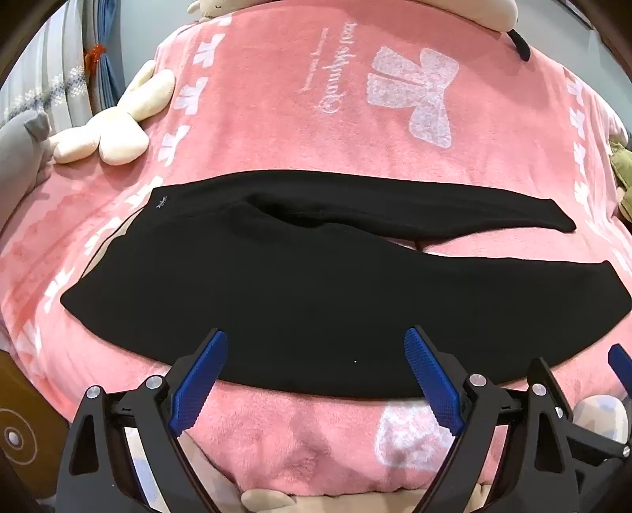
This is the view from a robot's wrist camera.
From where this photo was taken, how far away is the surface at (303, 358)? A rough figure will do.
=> about 7 inches
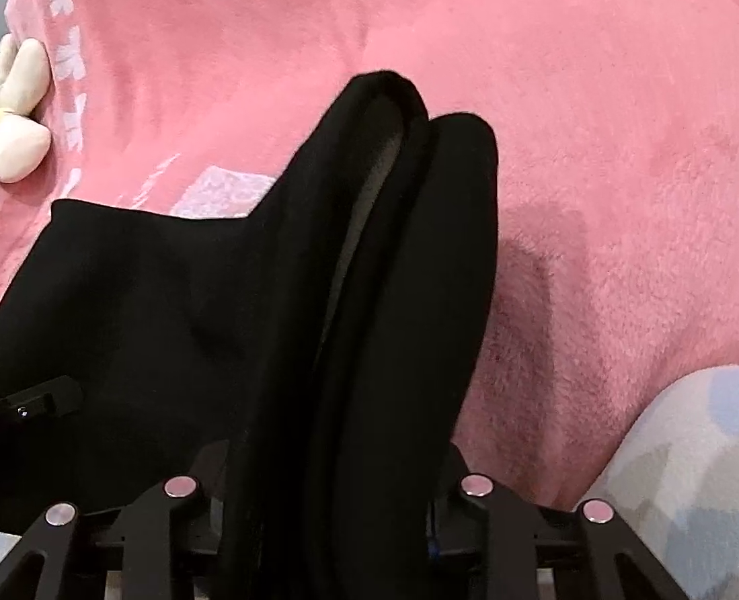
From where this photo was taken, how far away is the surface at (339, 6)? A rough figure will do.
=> about 17 inches
